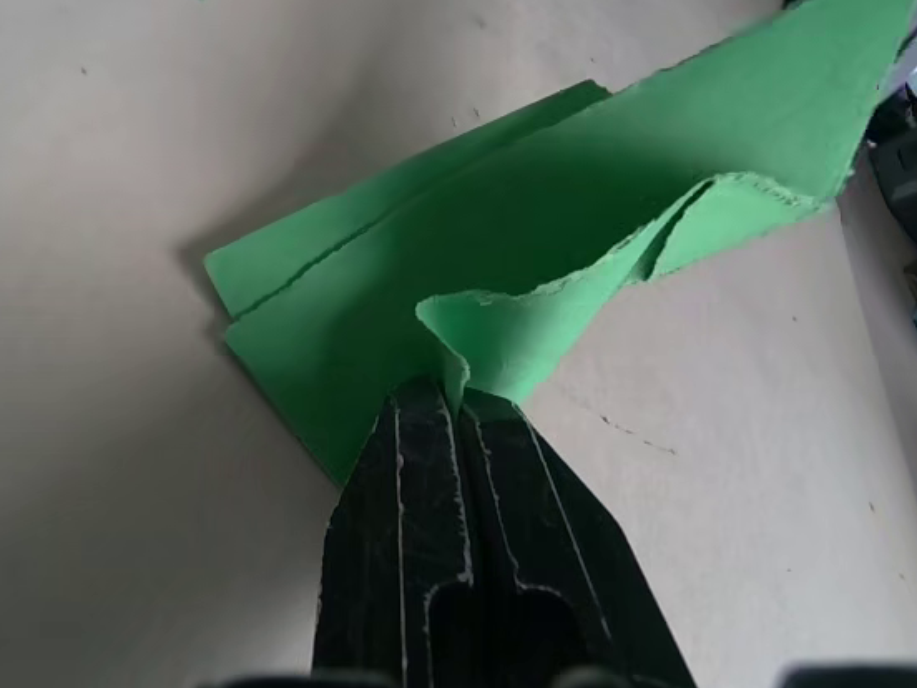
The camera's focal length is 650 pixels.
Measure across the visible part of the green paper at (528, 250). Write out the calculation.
True size ~ 10.3 cm
Edge pixels: (255, 377), (876, 90)
Size in the image = sqrt((876 - 255)**2 + (377 - 90)**2) = 684 px
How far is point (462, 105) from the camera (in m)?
0.154
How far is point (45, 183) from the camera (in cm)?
8.2
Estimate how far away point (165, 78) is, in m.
0.100
